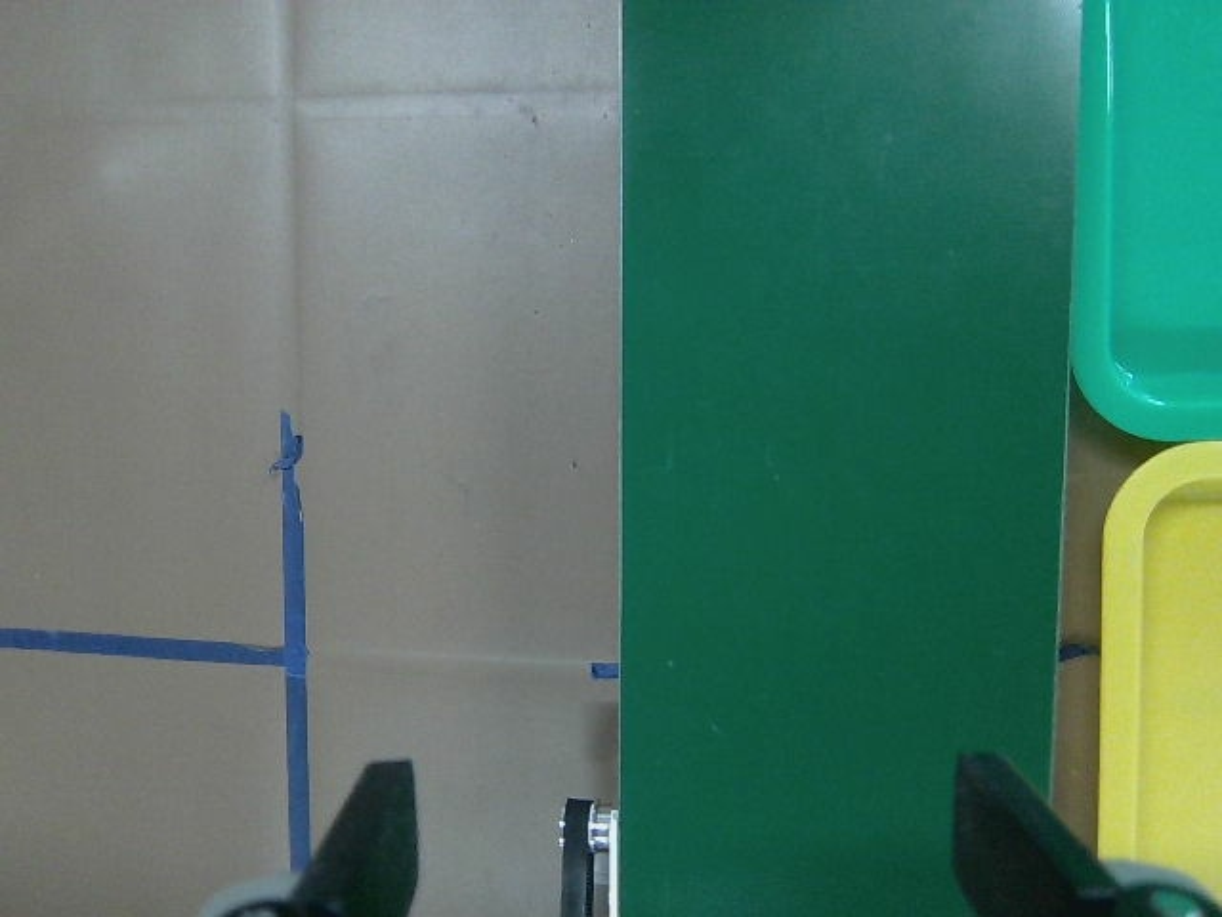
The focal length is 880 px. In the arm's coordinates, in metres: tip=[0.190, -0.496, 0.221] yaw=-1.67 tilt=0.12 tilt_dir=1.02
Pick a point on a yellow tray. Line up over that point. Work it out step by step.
Yellow tray: pixel (1159, 698)
Spot straight below the gripper: (697, 608)
Gap right in the picture: about 0.187 m
Gap up in the picture: about -0.051 m
Picture right, in the arm's axes = (cos(yaw), sin(yaw)) = (cos(-1.67), sin(-1.67)) = (-0.099, -0.995)
Picture up, in the arm's axes = (-sin(yaw), cos(yaw)) = (0.995, -0.099)
Move = gap right * picture right + gap up * picture up = 0.187 * (-0.099, -0.995) + (-0.051) * (0.995, -0.099) = (-0.069, -0.181) m
Goal = tip + move = (0.190, -0.496) + (-0.069, -0.181) = (0.121, -0.677) m
Length of the move = sqrt((-0.069)^2 + (-0.181)^2) = 0.194 m
Lined up before the move (within 0.02 m)? 0.194 >= 0.02, so no
